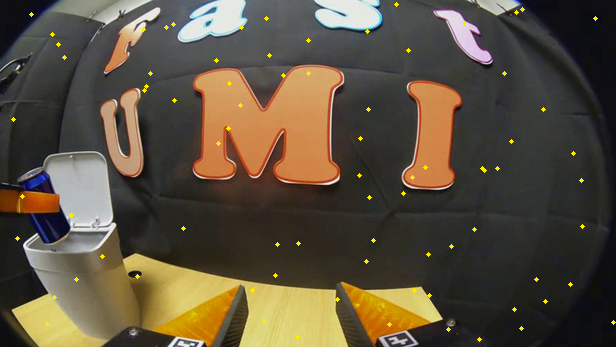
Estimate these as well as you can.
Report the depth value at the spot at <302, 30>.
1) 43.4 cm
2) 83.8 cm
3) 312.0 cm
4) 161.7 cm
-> 1) 43.4 cm
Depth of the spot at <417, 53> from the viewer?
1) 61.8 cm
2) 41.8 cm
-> 2) 41.8 cm
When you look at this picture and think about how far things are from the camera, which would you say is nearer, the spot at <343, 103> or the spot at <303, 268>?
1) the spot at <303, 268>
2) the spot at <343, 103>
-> 2) the spot at <343, 103>
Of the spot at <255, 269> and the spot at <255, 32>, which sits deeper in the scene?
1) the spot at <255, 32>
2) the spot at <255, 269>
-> 2) the spot at <255, 269>
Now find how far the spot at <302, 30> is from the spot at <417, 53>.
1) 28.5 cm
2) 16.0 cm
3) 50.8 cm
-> 1) 28.5 cm
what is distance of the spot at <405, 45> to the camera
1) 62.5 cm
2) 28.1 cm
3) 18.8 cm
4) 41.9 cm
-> 4) 41.9 cm
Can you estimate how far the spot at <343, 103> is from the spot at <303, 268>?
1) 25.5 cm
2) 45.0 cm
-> 2) 45.0 cm
